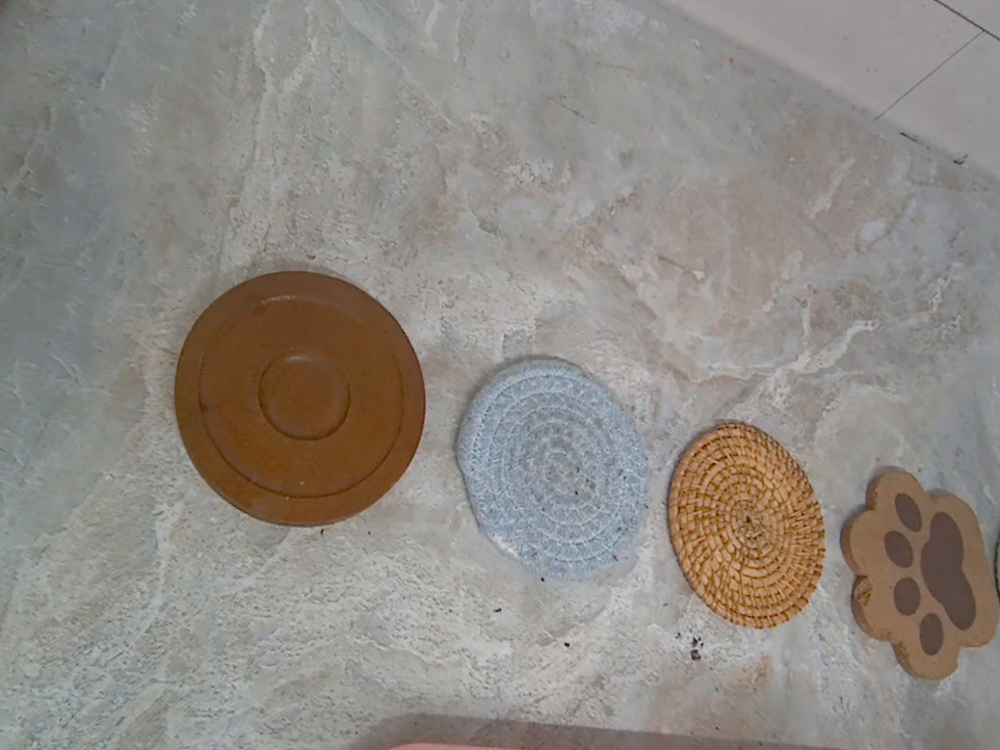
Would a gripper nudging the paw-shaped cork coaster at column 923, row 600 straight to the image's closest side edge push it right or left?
right
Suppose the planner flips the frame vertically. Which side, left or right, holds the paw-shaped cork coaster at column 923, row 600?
right
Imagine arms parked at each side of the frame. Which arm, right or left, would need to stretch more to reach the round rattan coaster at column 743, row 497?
left
